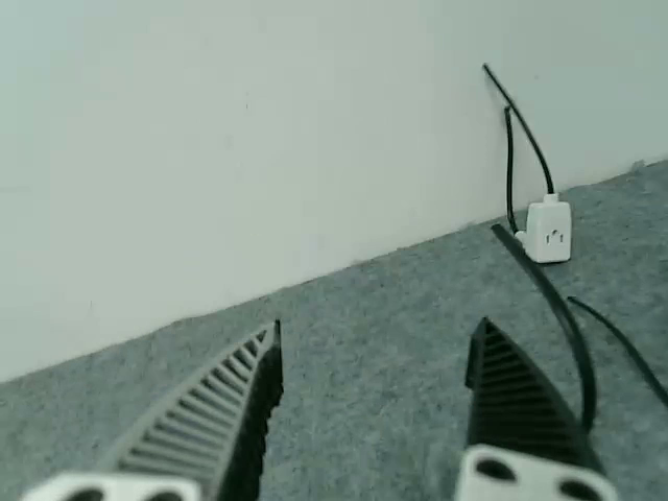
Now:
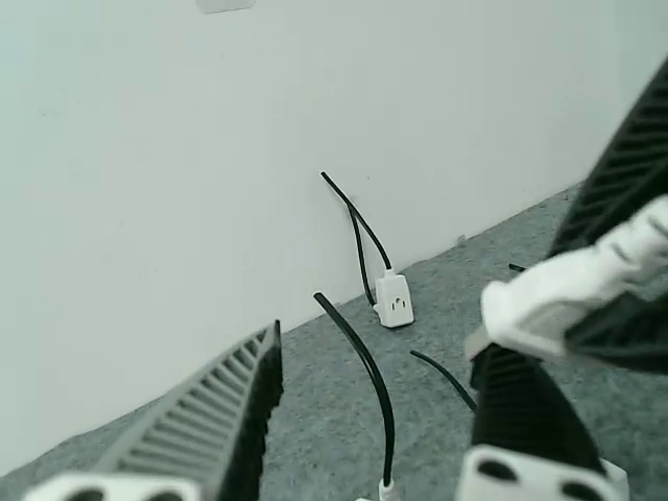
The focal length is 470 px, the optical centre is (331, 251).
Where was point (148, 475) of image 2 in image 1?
on the gripper
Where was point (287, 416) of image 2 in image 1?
[407, 343]
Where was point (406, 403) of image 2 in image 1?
[556, 358]
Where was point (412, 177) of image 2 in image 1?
[597, 78]
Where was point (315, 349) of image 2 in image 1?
[441, 272]
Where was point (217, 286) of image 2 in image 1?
[341, 187]
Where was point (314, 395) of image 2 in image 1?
[439, 325]
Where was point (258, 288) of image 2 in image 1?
[384, 195]
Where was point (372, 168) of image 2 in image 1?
[547, 61]
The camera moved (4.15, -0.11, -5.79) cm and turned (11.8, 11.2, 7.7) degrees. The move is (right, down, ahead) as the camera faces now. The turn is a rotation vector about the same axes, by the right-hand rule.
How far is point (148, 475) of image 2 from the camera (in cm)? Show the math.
Match in image 1: it moves with the camera, so can't triangulate
Depth: about 7.6 cm
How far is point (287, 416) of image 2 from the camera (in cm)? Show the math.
Match in image 1: (407, 343)
Lens distortion: small
Corrected for the turn = (407, 343) rotated by (-11.8, -11.2, -7.7) degrees = (335, 441)
Parallax in x = 335 - 287 = 48 px
Pixels from centre = 335 - 331 = 4 px
Depth = (focal length * move right - pixels from centre * move ahead) / parallax = (470 * 4.15 - 4 * (-5.79)) / 48 = (1950.5 - (-23.16)) / 48 = 1973.66 / 48 = 41.1 cm
